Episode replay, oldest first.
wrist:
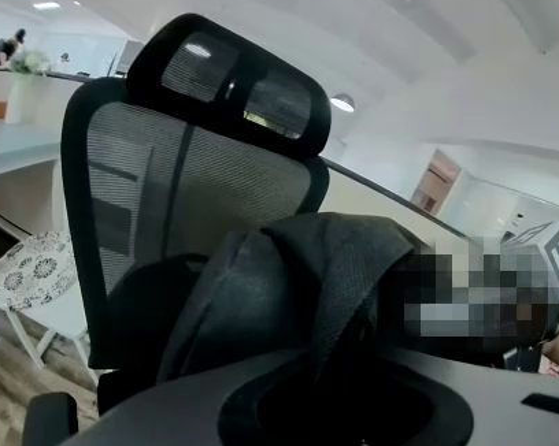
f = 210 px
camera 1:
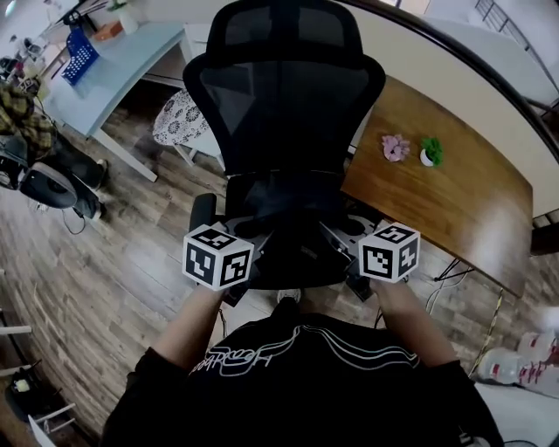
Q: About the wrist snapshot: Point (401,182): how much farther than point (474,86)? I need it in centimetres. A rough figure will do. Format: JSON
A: {"answer_cm": 152}
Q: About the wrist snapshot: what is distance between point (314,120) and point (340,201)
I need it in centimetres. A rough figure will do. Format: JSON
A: {"answer_cm": 53}
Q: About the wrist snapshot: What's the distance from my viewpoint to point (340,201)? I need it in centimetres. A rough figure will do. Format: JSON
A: {"answer_cm": 87}
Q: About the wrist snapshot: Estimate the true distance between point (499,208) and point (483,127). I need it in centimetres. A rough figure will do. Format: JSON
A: {"answer_cm": 194}
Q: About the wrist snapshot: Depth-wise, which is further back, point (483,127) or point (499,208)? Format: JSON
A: {"answer": "point (499,208)"}
